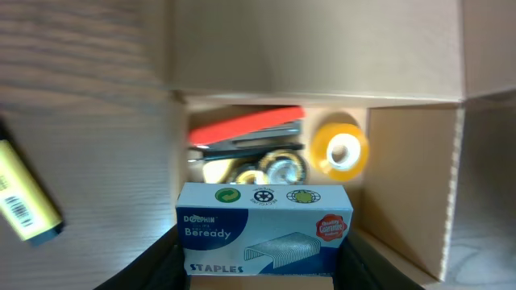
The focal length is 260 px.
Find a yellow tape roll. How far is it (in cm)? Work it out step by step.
Pixel: (337, 136)
Opposite edges: (314, 138), (365, 163)
Apparent span = sqrt((365 - 314)^2 + (163 - 138)^2) = 57 px
Real span: about 5.6 cm
Depth = focal length * real span / apparent span = 260 * 5.6 / 57 = 25.5 cm
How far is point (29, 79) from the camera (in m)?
0.199
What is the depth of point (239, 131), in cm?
22.3
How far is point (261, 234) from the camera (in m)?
0.077
